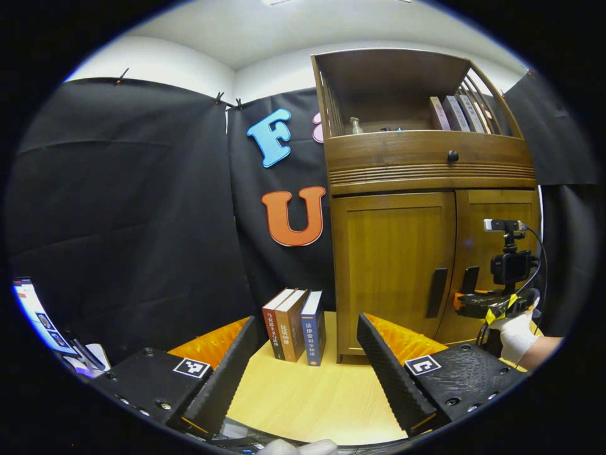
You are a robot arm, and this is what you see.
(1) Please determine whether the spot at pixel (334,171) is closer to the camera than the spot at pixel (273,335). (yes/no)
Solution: Yes
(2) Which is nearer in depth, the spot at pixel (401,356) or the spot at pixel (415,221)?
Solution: The spot at pixel (401,356), by the look of it.
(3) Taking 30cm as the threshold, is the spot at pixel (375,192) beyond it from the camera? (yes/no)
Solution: Yes
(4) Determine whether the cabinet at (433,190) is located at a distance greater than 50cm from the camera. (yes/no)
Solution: No
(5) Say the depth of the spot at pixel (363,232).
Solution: I'd estimate 40.9cm.
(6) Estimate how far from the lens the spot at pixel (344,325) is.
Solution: The depth is 46.1cm.
